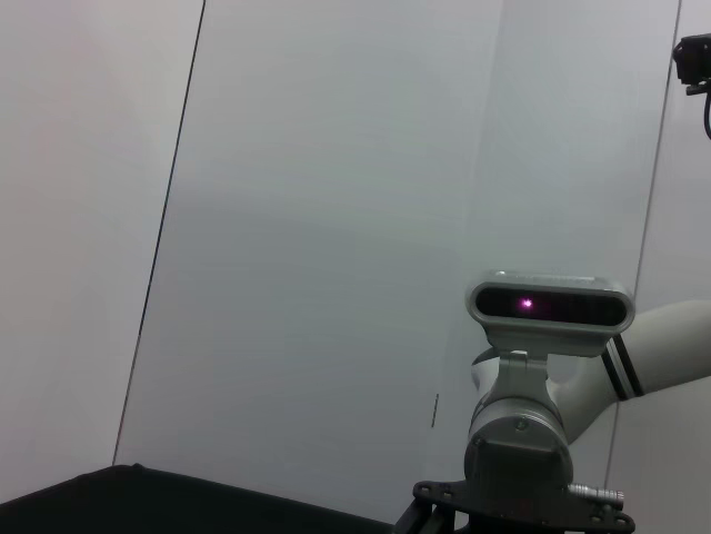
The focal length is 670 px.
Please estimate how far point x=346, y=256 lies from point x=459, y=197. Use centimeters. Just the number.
16.3
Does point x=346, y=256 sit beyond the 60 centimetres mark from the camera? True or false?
True.
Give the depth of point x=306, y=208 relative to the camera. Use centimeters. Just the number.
89.6
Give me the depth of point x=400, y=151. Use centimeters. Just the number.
87.9
